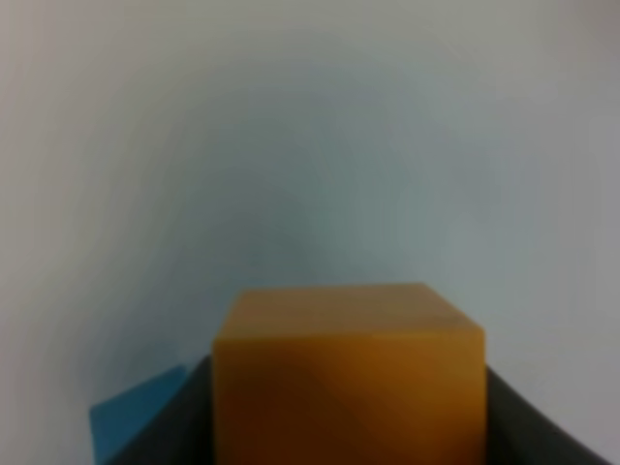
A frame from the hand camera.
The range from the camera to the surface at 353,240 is 25.4cm.
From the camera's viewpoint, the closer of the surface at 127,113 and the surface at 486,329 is the surface at 127,113.
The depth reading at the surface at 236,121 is 22.1cm.
